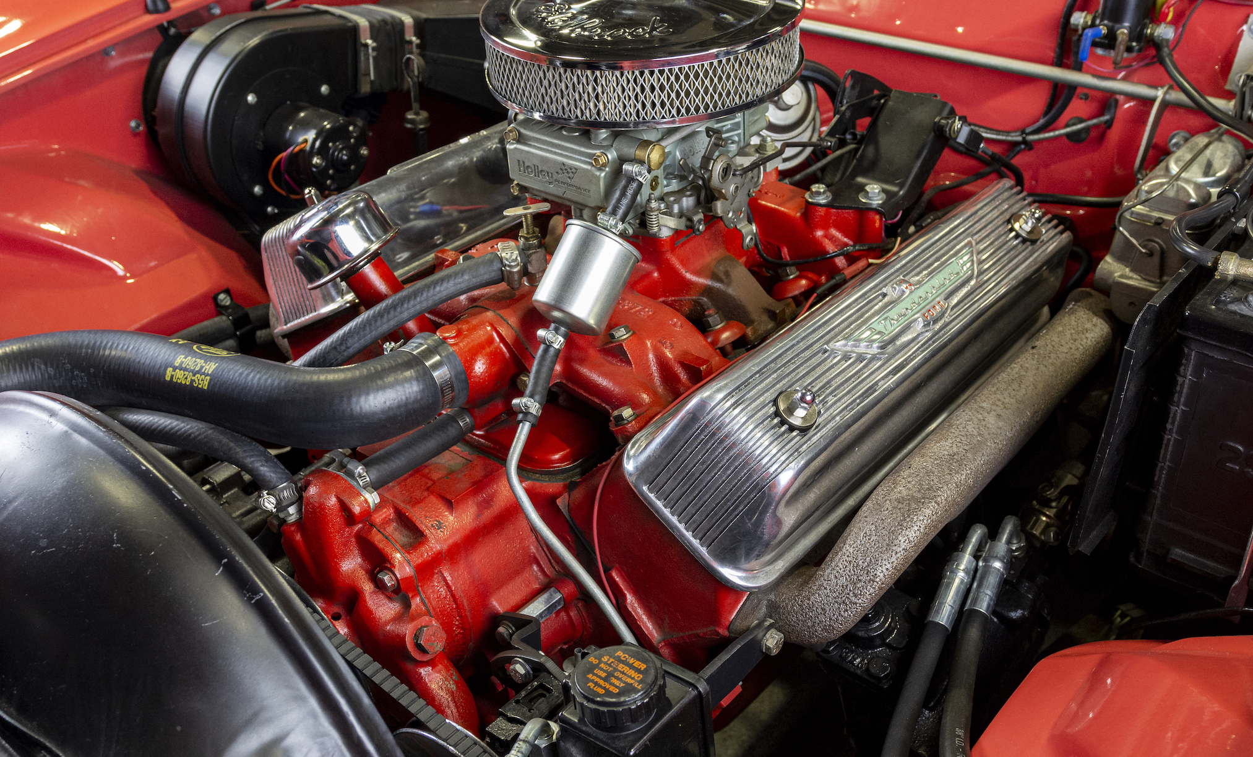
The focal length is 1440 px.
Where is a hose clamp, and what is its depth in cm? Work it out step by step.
Position in the image: (441, 367)
Endpoints: (419, 335), (464, 401)
Span in pixels = sqrt((464 - 419)**2 + (401 - 335)**2) = 80 px
Physical span ~ 5.4 cm
Depth = focal length * physical span / span in pixels = 1440 * 5.4 / 80 = 97.2 cm
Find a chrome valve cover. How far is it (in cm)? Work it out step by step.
Position in the image: (848, 391)
Endpoints: (676, 534), (1051, 222)
Span in pixels = sqrt((1051 - 676)**2 + (534 - 222)**2) = 488 px
Physical span ~ 34.1 cm
Depth = focal length * physical span / span in pixels = 1440 * 34.1 / 488 = 100.6 cm
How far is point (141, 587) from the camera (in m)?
0.780
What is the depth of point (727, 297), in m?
1.117
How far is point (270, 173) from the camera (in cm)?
133.8
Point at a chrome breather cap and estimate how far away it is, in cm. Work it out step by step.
Position in the image: (338, 237)
Endpoints: (294, 262), (382, 211)
Span in pixels = sqrt((382 - 294)**2 + (262 - 211)**2) = 102 px
Physical span ~ 7.2 cm
Depth = focal length * physical span / span in pixels = 1440 * 7.2 / 102 = 101.6 cm
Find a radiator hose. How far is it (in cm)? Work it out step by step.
Position in the image: (404, 310)
Endpoints: (298, 365), (499, 257)
Span in pixels = sqrt((499 - 298)**2 + (365 - 257)**2) = 228 px
Physical span ~ 15.4 cm
Depth = focal length * physical span / span in pixels = 1440 * 15.4 / 228 = 97.3 cm
